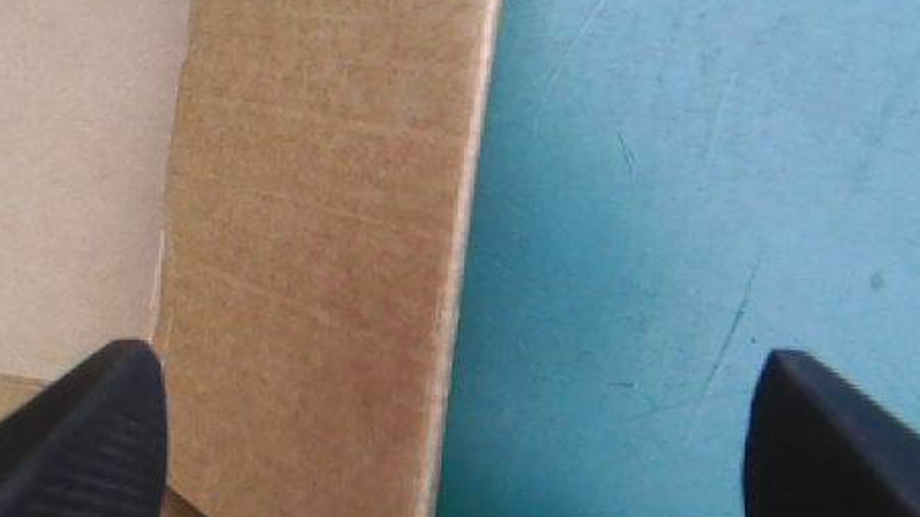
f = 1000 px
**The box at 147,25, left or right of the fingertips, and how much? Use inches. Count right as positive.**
-3.4

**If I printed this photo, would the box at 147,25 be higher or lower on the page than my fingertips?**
higher

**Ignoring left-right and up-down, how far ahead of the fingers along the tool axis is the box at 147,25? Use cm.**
18.0

